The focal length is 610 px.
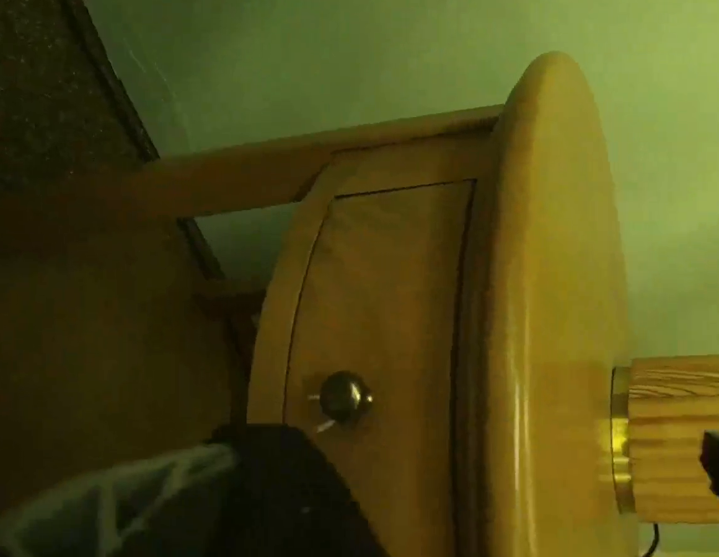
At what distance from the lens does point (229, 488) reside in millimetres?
95

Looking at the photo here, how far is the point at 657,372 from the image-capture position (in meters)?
0.38

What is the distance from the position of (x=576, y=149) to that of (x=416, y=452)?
0.670 feet

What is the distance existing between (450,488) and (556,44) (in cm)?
52.2

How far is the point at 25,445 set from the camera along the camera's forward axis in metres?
0.57

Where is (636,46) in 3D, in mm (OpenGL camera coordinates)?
(274, 240, -562)

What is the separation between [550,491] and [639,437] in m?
0.19

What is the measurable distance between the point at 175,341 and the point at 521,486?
62.4 centimetres

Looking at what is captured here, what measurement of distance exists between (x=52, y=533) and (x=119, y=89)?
0.86 meters

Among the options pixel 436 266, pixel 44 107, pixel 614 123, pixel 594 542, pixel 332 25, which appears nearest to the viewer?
pixel 436 266

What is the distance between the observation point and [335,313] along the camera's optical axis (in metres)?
0.26

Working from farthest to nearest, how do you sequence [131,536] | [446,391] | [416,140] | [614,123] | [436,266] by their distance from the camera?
[614,123] → [416,140] → [436,266] → [446,391] → [131,536]

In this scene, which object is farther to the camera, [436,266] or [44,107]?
[44,107]

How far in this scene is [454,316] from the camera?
0.23 m

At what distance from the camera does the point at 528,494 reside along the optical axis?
18.8cm

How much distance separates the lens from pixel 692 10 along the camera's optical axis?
1.705ft

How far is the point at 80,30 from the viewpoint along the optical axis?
793 millimetres

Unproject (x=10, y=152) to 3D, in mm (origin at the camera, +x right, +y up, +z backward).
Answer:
(-399, 141, -711)

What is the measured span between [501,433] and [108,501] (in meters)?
0.13

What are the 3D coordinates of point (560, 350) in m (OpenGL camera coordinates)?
(0.081, -0.030, -0.241)

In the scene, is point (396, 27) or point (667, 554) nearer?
point (396, 27)

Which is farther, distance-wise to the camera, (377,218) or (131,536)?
(377,218)

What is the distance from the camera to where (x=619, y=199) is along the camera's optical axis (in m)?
0.67
